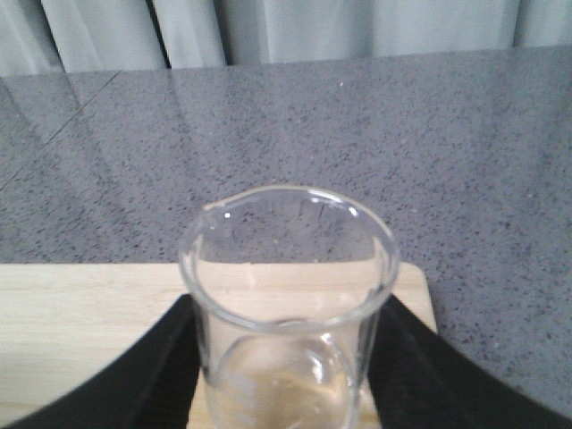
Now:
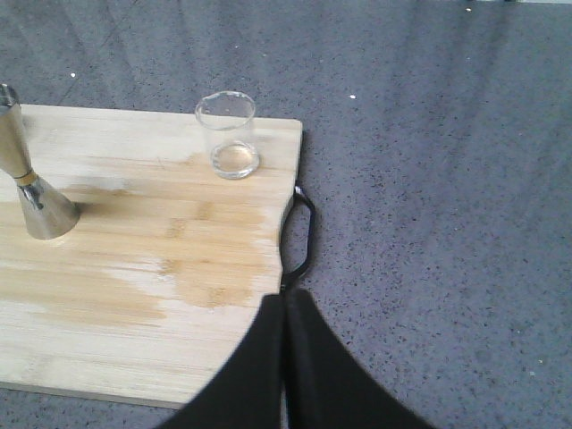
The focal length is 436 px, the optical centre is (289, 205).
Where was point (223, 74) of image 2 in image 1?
[240, 176]
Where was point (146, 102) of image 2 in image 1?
[98, 238]
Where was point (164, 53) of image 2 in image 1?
[142, 149]
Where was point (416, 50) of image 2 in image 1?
[559, 114]
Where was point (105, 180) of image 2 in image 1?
out of view
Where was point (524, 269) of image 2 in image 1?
out of view
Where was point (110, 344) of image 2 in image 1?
out of view
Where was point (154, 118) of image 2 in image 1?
[100, 280]
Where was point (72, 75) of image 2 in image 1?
out of view
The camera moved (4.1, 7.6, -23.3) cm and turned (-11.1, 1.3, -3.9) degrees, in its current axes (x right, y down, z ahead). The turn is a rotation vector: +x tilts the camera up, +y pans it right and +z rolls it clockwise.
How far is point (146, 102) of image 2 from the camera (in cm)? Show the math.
Same point in image 1: (98, 238)
Lens distortion: small
Without the rotation = (98, 238) rotated by (11.1, -1.3, 3.9) degrees = (86, 139)
Disparity in x = 86 - 146 = -60 px
Pixels from centre = 86 - 289 = -203 px
Depth = (focal length * move right - pixels from centre * move ahead) / disparity = (436 * 4.1 - (-203) * (-23.3)) / (-60) = (1787.6 - 4729.9) / (-60) = -2942.3 / (-60) = 49.0 cm
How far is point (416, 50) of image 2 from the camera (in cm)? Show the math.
Same point in image 1: (559, 114)
Lens distortion: small
Without the rotation = (559, 114) rotated by (11.1, -1.3, 3.9) degrees = (569, 43)
Disparity in x = 569 - 416 = 153 px
Pixels from centre = 569 - 289 = 280 px
Depth = (focal length * move right - pixels from centre * move ahead) / disparity = (436 * 4.1 - 280 * (-23.3)) / 153 = (1787.6 - (-6524)) / 153 = 8311.6 / 153 = 54.3 cm
